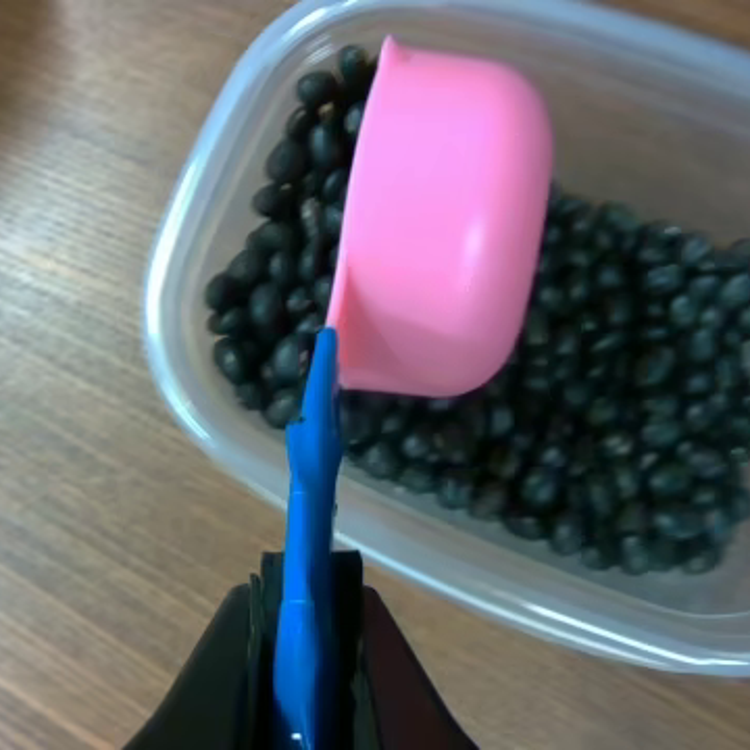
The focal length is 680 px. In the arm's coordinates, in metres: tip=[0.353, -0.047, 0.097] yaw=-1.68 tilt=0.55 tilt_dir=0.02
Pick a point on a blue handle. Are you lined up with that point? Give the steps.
Blue handle: pixel (303, 648)
Going straight down, the gripper lands at: (306, 621)
Gap right in the picture ≈ 0.002 m
Gap up in the picture ≈ 0.002 m
Picture right, in the arm's axes = (cos(yaw), sin(yaw)) = (cos(-1.68), sin(-1.68)) = (-0.109, -0.994)
Picture up, in the arm's axes = (-sin(yaw), cos(yaw)) = (0.994, -0.109)
Move = gap right · picture right + gap up · picture up = 0.002 · (-0.109, -0.994) + 0.002 · (0.994, -0.109) = (0.002, -0.002) m
New position = tip + move = (0.353, -0.047) + (0.002, -0.002) = (0.355, -0.049) m
Length of the move = √(0.002² + (-0.002)²) = 0.003 m
Lined up (within 0.02 m)? 0.003 < 0.02, so yes
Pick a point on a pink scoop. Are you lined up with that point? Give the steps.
Pink scoop: pixel (451, 167)
Going straight down, the gripper lands at: (306, 621)
Gap right in the picture ≈ 0.024 m
Gap up in the picture ≈ 0.075 m
Picture right, in the arm's axes = (cos(yaw), sin(yaw)) = (cos(-1.68), sin(-1.68)) = (-0.109, -0.994)
Picture up, in the arm's axes = (-sin(yaw), cos(yaw)) = (0.994, -0.109)
Move = gap right · picture right + gap up · picture up = 0.024 · (-0.109, -0.994) + 0.075 · (0.994, -0.109) = (0.072, -0.032) m
New position = tip + move = (0.353, -0.047) + (0.072, -0.032) = (0.425, -0.079) m
Length of the move = √(0.072² + (-0.032)²) = 0.079 m
Lined up (within 0.02 m)? 0.079 ≥ 0.02, so no
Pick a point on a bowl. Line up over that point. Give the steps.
Bowl: pixel (711, 136)
Going straight down, the gripper lands at: (306, 621)
Gap right in the picture ≈ 0.115 m
Gap up in the picture ≈ 0.119 m
Picture right, in the arm's axes = (cos(yaw), sin(yaw)) = (cos(-1.68), sin(-1.68)) = (-0.109, -0.994)
Picture up, in the arm's axes = (-sin(yaw), cos(yaw)) = (0.994, -0.109)
Move = gap right · picture right + gap up · picture up = 0.115 · (-0.109, -0.994) + 0.119 · (0.994, -0.109) = (0.106, -0.127) m
New position = tip + move = (0.353, -0.047) + (0.106, -0.127) = (0.459, -0.174) m
Length of the move = √(0.106² + (-0.127)²) = 0.165 m
Lined up already (within 0.02 m)? 0.165 ≥ 0.02, so no
